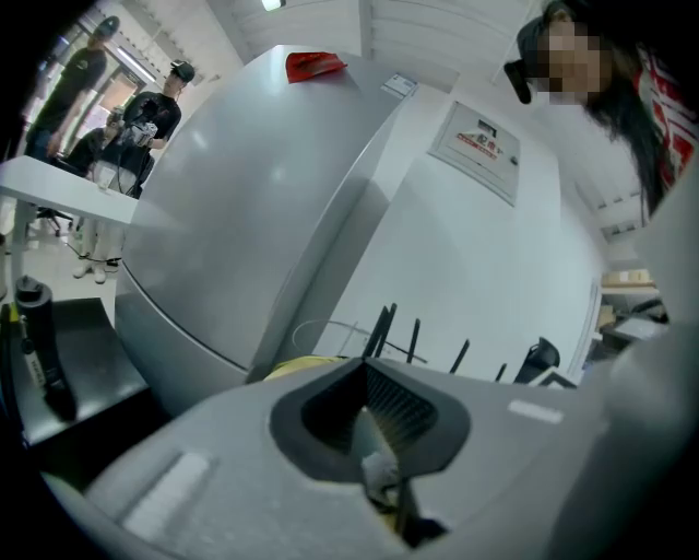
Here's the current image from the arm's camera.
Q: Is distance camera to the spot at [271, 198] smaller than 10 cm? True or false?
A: false
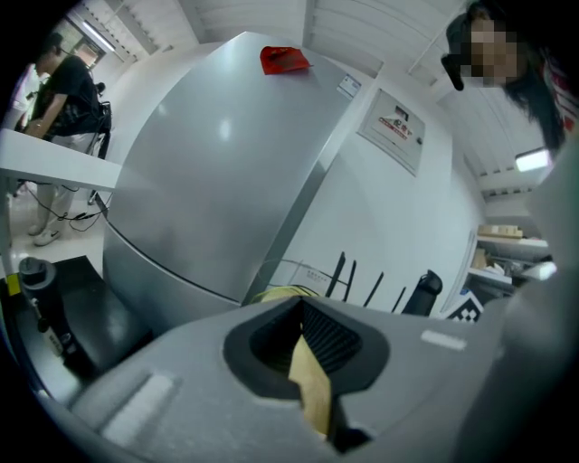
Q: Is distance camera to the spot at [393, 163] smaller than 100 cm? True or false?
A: true
